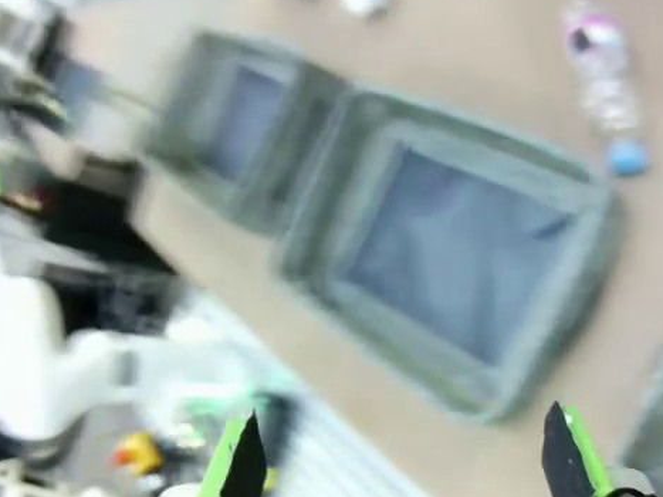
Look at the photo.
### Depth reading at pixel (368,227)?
56 centimeters

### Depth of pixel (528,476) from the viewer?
39 centimeters

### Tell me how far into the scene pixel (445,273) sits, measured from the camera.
49 centimeters

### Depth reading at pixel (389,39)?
61 centimeters

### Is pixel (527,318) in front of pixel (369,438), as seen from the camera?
yes

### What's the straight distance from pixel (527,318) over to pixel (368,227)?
20 centimeters

